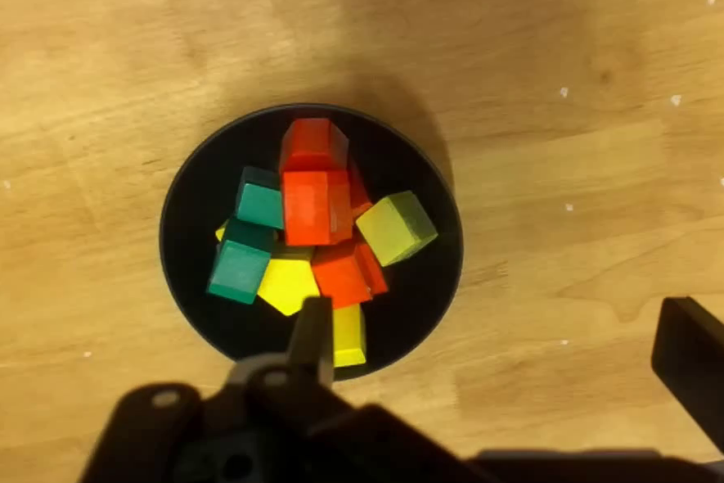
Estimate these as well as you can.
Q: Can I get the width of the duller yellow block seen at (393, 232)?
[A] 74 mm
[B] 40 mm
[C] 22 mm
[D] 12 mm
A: B
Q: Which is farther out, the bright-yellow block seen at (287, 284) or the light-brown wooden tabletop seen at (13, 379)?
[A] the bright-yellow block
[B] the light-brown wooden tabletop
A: B
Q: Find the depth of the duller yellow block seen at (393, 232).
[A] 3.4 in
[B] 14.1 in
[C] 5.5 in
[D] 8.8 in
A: B
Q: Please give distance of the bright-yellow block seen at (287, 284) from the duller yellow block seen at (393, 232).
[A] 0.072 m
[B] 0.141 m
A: A
